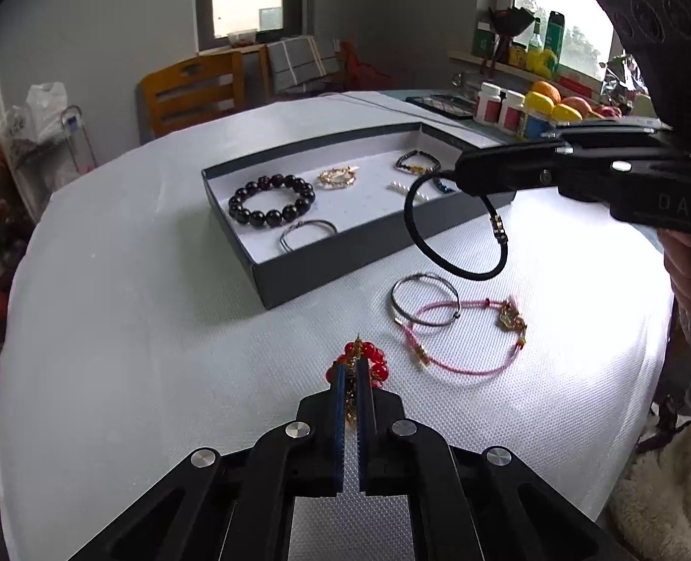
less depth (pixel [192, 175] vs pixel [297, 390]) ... Pixel [297, 390].
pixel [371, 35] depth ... 1.093 m.
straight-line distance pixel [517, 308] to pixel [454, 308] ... 0.047 m.
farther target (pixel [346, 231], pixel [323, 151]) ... Pixel [323, 151].
